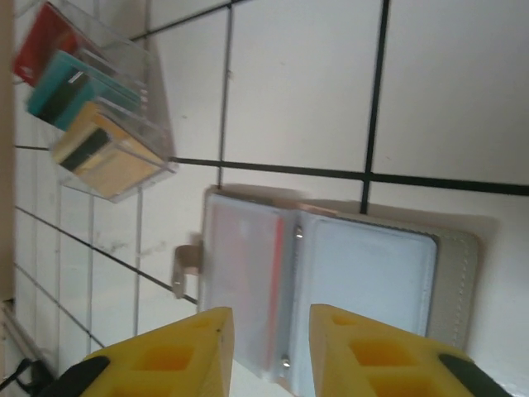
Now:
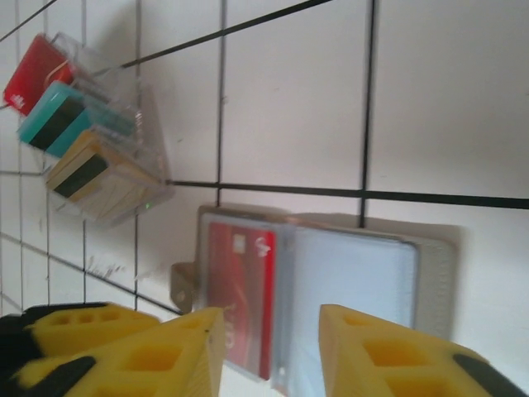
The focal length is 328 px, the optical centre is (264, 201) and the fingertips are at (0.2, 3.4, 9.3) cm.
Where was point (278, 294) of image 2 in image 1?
[285, 283]
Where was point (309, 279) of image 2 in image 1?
[318, 270]
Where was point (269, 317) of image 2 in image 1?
[274, 307]
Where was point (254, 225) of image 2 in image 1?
[263, 210]
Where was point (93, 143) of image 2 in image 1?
[96, 117]
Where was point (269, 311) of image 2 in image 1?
[274, 301]
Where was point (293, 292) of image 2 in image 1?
[300, 283]
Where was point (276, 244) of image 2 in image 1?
[285, 231]
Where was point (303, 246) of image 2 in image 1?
[314, 234]
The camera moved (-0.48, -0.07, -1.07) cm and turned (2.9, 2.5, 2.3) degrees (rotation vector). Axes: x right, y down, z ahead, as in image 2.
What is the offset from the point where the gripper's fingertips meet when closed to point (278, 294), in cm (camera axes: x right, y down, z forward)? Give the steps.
In image 1: (285, 283)
Lens distortion: small
Corrected for the turn = (285, 283) rotated by (-2.9, -2.5, -2.3) degrees = (275, 300)
Shift in y = 300 - 294 = 6 px, too small to triangulate
Depth ≈ 18.0 cm
Right of the camera = (x - centre x) × depth / focal length = (278 - 264) × 18.0 / 328 = 0.8 cm
Down from the camera = (y - centre y) × depth / focal length = (294 - 201) × 18.0 / 328 = 5.1 cm
Offset = (right, down, depth) - fingertips = (0.8, 5.1, 18.0) - (0.2, 3.4, 9.3) = (0.6, 1.7, 8.7) cm
If I closed now, would that point be between the fingertips? no
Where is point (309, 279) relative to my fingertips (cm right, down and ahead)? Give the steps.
In image 1: (318, 270)
Lens distortion: small
Corrected for the turn = (318, 270) rotated by (-2.9, -2.5, -2.3) degrees = (307, 285)
Shift in y = 285 - 279 = 6 px, too small to triangulate
Depth ≈ 17.0 cm
Right of the camera = (x - centre x) × depth / focal length = (309 - 264) × 17.0 / 328 = 2.3 cm
Down from the camera = (y - centre y) × depth / focal length = (279 - 201) × 17.0 / 328 = 4.0 cm
Offset = (right, down, depth) - fingertips = (2.3, 4.0, 17.0) - (0.2, 3.4, 9.3) = (2.1, 0.6, 7.7) cm
If I closed now, would that point be between the fingertips? no
